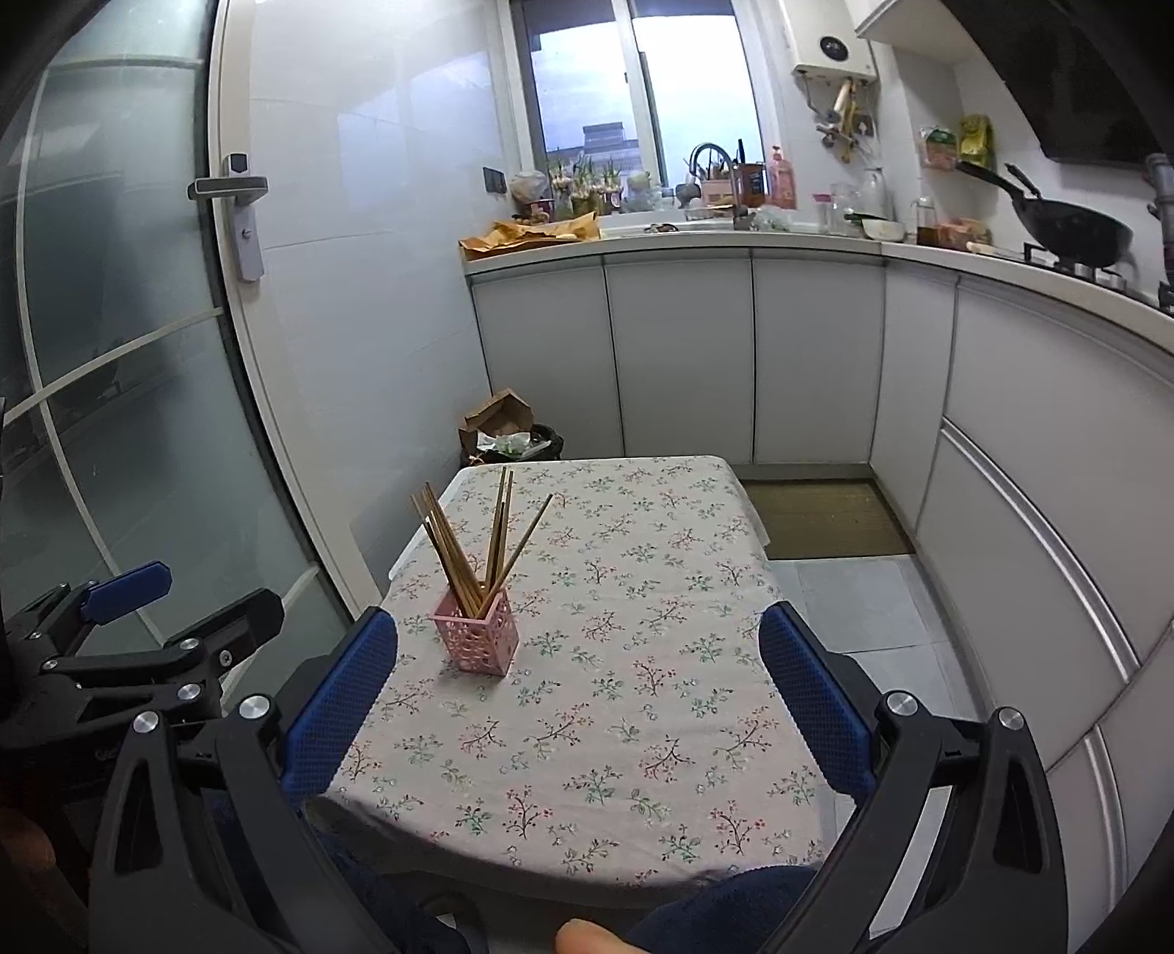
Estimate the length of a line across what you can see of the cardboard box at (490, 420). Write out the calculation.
Actual size ≈ 20.9 cm
Opposite edges: (459, 433), (528, 405)
Size in the image = √((528 − 459)² + (433 − 405)²) = 74 px
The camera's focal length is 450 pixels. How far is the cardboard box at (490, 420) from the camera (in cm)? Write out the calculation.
Distance = focal length × actual size ÷ size in the image = 450 × 20.9 ÷ 74 = 127.1 cm
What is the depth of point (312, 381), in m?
0.684
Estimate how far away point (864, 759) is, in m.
0.063
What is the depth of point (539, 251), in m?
1.124
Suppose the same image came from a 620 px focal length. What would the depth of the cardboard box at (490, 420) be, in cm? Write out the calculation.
Distance = focal length × actual size ÷ size in the image = 620 × 20.9 ÷ 74 = 175.1 cm
